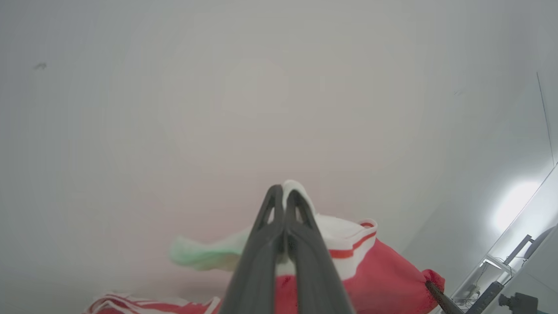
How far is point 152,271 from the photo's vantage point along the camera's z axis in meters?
0.323

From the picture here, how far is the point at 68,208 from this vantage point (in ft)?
0.860

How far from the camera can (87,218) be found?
0.894 ft

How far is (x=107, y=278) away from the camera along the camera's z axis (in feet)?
0.990

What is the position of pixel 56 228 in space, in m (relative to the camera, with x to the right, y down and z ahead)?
(-0.248, 0.080, 0.263)

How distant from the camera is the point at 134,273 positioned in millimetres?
314

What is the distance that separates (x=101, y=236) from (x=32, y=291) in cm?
10.6

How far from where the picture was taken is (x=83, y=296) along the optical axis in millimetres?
297

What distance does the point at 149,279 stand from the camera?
325 mm

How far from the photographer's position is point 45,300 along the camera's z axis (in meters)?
0.280

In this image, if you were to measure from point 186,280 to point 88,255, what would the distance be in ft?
0.433

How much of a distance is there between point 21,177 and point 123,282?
0.172 metres

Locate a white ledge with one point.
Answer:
(554, 188)

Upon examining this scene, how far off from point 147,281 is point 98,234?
0.316 feet

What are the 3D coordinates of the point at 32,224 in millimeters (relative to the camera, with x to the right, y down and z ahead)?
(-266, 72, 253)

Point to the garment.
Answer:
(392,282)
